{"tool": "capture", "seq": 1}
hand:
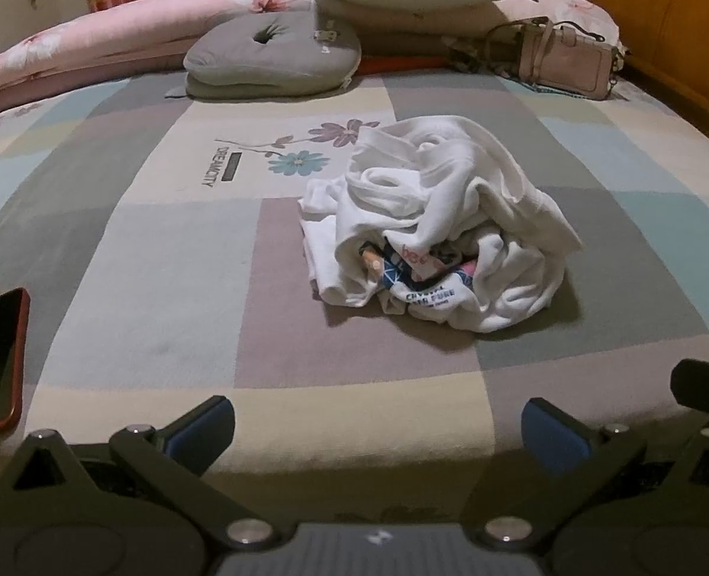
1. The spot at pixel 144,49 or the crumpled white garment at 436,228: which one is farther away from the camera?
the spot at pixel 144,49
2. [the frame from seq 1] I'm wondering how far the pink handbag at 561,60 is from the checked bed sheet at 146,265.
85.9 centimetres
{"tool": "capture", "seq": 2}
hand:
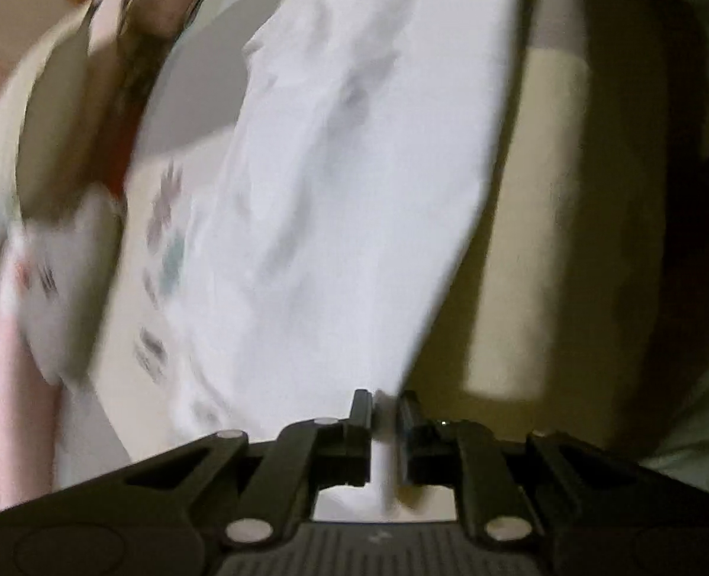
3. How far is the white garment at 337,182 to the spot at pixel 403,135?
4.0 centimetres
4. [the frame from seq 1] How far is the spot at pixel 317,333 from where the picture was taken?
32.1 centimetres
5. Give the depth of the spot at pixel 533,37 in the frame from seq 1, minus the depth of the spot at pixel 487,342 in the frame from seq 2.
62.2 centimetres
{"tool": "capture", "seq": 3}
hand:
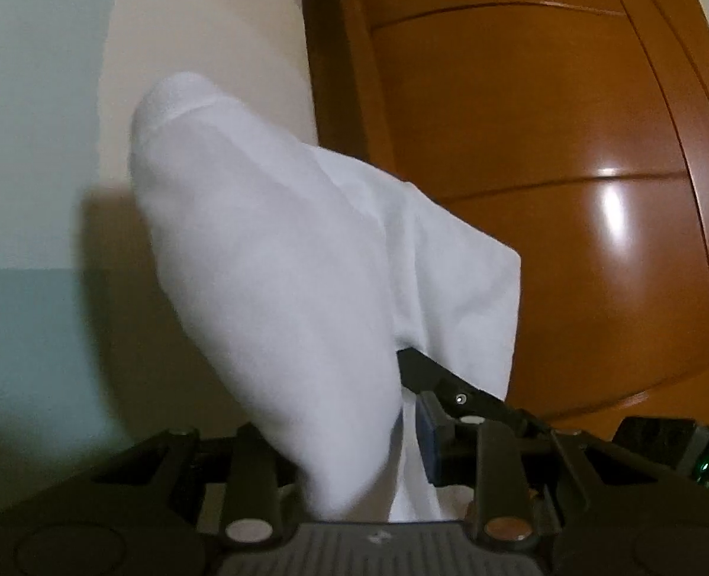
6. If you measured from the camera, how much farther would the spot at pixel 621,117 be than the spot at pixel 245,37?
12.5 centimetres
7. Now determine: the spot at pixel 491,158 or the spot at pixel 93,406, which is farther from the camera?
the spot at pixel 491,158
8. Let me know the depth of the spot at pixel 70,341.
15.2 centimetres
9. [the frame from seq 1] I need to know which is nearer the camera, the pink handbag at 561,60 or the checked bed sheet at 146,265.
the checked bed sheet
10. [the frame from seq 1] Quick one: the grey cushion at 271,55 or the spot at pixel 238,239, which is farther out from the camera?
the grey cushion at 271,55
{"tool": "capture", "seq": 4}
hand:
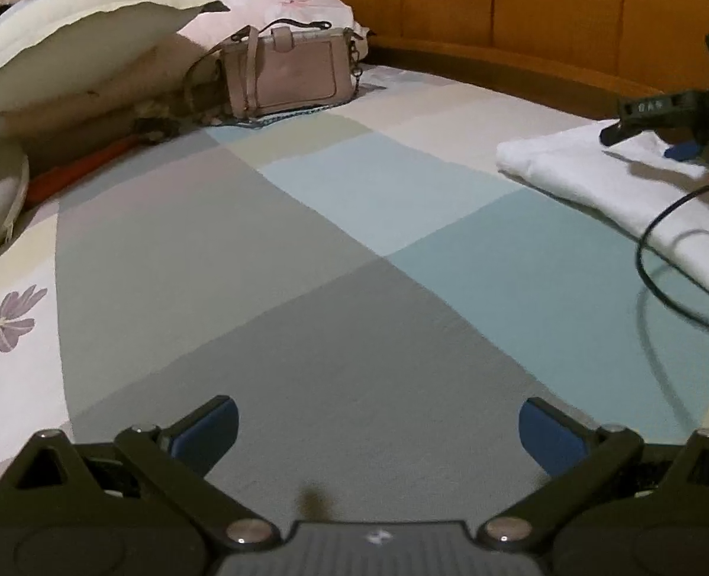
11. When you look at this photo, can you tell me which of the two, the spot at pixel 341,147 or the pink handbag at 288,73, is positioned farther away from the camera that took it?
the pink handbag at 288,73
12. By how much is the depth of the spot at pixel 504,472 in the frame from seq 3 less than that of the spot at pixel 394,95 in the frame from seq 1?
61.8 centimetres
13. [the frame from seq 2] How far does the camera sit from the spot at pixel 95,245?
56.2 centimetres
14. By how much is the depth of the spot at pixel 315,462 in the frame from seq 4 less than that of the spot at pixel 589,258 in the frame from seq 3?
25.7 centimetres
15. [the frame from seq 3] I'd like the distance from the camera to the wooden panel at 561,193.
46.4 centimetres
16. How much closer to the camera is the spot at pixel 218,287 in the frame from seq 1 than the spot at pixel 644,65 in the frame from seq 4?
12.5 centimetres
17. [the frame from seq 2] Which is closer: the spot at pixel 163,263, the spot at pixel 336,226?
the spot at pixel 336,226
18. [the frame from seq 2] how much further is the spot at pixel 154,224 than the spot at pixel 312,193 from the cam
25.1 centimetres
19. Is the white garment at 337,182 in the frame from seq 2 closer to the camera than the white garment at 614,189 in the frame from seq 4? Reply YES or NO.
YES
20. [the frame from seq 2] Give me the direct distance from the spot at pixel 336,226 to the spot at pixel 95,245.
52.4 centimetres
